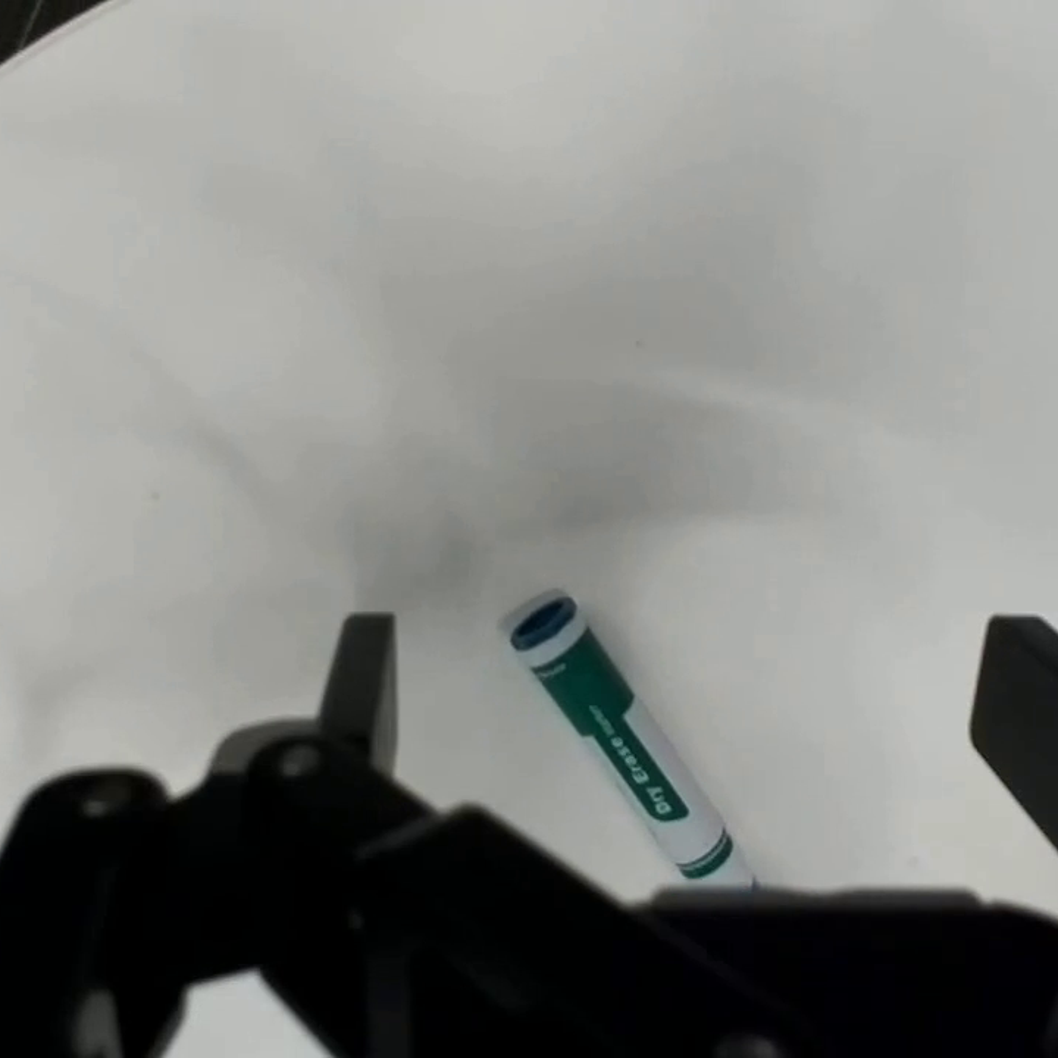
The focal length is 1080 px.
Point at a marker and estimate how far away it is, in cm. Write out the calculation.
Position in the image: (620, 733)
Endpoints: (602, 767), (661, 727)
Apparent size = √((661 - 602)² + (767 - 727)²) = 71 px
Physical size ≈ 2.0 cm
Depth = focal length · physical size / apparent size = 1080 · 2.0 / 71 = 30.4 cm
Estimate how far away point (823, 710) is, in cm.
30.1
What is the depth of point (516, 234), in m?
0.267
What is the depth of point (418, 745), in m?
0.309
